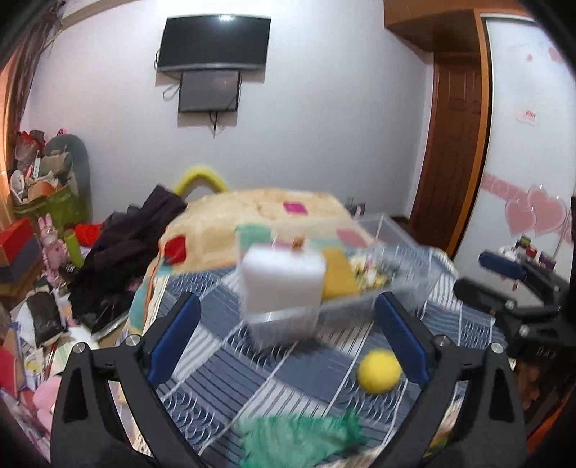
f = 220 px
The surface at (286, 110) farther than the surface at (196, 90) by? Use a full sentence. Taking the surface at (196, 90) as the reference, the surface at (286, 110) is farther away by 0.33 meters.
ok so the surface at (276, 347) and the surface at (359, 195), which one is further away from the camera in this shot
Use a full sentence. In terms of distance to the camera, between the surface at (276, 347) and the surface at (359, 195) the larger belongs to the surface at (359, 195).
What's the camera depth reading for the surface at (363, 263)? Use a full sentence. The surface at (363, 263) sits 0.31 meters from the camera.
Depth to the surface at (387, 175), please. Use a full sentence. The distance between the lens and the surface at (387, 175) is 2.02 meters.
